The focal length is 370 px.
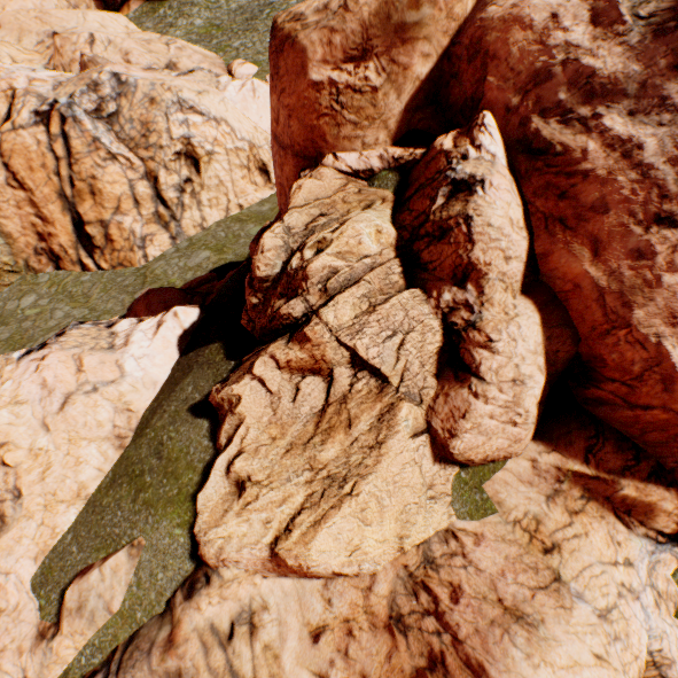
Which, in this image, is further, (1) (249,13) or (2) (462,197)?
(1) (249,13)

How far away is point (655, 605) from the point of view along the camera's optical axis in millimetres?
5078

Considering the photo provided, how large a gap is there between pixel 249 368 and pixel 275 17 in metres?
6.91

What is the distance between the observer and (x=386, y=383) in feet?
20.2

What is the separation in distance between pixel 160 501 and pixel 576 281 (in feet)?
25.2

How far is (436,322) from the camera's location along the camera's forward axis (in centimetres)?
622

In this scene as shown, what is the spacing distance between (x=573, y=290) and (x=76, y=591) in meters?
9.05

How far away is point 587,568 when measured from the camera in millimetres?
5079

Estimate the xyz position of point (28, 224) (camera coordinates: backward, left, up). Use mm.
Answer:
(-18679, 16151, 5969)

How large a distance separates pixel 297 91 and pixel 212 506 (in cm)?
763

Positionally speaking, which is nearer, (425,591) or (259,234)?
(425,591)

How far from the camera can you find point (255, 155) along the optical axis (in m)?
21.5

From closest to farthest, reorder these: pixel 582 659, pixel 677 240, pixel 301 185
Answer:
1. pixel 582 659
2. pixel 677 240
3. pixel 301 185

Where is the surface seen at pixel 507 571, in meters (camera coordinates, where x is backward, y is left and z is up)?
(-5.15, -2.33, -3.22)

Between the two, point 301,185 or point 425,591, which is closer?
point 425,591

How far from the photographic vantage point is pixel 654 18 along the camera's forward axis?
4908 millimetres

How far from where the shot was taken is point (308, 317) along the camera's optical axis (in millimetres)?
6268

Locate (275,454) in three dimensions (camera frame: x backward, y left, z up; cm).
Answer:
(-612, 106, -193)

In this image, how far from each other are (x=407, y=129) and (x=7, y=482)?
32.8ft

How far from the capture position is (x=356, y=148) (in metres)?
7.09

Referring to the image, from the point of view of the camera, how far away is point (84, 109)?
57.3 ft

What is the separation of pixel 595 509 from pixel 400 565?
118 inches

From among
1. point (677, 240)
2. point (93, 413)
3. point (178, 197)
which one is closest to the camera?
point (677, 240)
